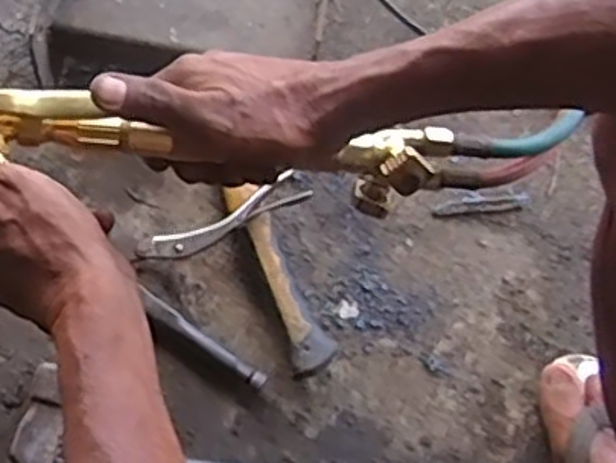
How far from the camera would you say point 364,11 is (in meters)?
0.855

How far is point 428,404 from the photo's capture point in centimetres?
73.5

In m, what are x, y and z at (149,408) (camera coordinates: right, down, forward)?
(-0.071, 0.077, 0.393)

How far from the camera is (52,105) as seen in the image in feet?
1.447

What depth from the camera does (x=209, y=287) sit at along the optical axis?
0.743 metres

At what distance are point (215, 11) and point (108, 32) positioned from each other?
9.3 cm

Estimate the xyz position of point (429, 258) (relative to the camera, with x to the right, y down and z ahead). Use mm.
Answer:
(100, 19, 773)

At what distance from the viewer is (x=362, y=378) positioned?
0.736 m

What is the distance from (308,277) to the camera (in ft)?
2.482

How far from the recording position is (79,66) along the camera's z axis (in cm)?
78.7

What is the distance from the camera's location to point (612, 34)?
386mm

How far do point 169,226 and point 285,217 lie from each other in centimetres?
10.1

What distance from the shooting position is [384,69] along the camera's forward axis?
432 millimetres

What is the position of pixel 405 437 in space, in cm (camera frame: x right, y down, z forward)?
(7.1, 15.6, 72.4)

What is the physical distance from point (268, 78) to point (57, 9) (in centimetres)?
33.5
